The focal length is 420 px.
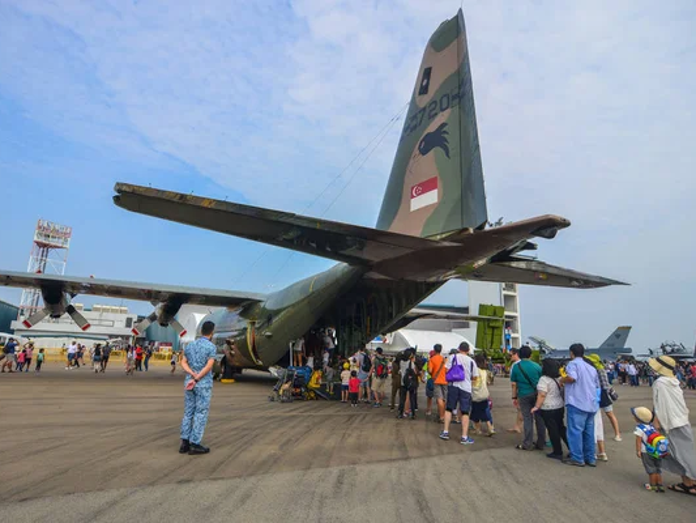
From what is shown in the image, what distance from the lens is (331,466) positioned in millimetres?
4887

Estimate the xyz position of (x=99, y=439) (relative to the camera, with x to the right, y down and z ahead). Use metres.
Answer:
(-3.46, 2.49, 5.74)

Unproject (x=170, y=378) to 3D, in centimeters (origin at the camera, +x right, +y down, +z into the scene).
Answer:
(-795, 522, 1852)

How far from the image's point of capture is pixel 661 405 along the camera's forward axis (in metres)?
4.67

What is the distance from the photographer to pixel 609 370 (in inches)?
1158

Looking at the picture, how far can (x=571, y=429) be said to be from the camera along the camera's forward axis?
5.71 m

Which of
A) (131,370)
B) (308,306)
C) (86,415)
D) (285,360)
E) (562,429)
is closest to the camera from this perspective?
(562,429)

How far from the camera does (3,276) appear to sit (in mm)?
13956

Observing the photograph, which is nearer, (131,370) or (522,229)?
(522,229)

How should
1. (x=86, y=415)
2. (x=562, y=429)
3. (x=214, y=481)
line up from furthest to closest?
(x=86, y=415) > (x=562, y=429) > (x=214, y=481)

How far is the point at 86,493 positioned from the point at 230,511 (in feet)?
4.55

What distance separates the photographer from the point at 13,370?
66.2ft

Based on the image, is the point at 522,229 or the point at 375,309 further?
the point at 375,309

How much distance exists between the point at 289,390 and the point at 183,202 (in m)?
6.81

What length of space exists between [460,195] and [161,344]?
210ft

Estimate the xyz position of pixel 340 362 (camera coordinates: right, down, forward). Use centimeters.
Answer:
(-26, 324, 1348)

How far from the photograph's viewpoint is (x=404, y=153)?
33.1 ft

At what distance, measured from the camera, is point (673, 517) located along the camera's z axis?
3.88 m

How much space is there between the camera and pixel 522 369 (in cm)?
666

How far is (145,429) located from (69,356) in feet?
65.5

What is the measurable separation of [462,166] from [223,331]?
13466 millimetres

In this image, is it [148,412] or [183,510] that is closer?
[183,510]

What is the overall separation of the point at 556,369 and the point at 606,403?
5.47 ft
